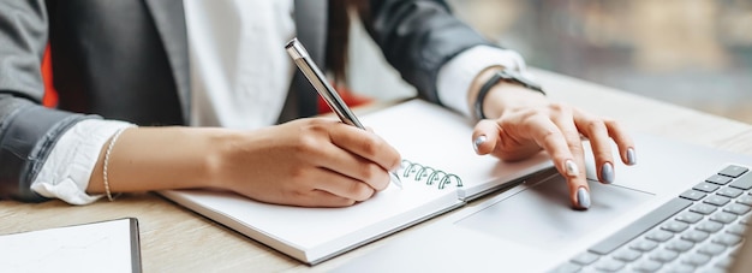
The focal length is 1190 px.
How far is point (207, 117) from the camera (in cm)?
113.8
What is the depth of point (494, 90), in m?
0.99
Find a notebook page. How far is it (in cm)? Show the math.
Location: (317, 221)
Edges: (161, 193), (459, 205)
Size in pixels = sqrt((459 - 161)^2 + (205 - 193)^2) = 298 px
Real size ≈ 19.8 cm
Depth = focal length * real size / size in pixels = 1190 * 19.8 / 298 = 79.1 cm
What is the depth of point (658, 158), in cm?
87.9
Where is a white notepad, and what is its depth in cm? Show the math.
Location: (391, 205)
Edges: (167, 197), (542, 154)
Size in pixels = sqrt((542 - 167)^2 + (197 - 154)^2) = 377 px
Real size ≈ 26.1 cm
Depth = focal length * real size / size in pixels = 1190 * 26.1 / 377 = 82.4 cm
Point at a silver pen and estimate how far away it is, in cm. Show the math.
Location: (326, 89)
Edges: (288, 42), (401, 188)
Size in pixels = sqrt((401 - 288)^2 + (188 - 42)^2) = 185 px
Real size ≈ 12.4 cm
Depth = focal length * real size / size in pixels = 1190 * 12.4 / 185 = 79.8 cm
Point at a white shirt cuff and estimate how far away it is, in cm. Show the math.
Location: (75, 161)
Edges: (48, 197), (105, 120)
Size in pixels = sqrt((105 - 48)^2 + (197 - 120)^2) = 96 px
Real size ≈ 6.9 cm
Depth = focal length * real size / size in pixels = 1190 * 6.9 / 96 = 85.5 cm
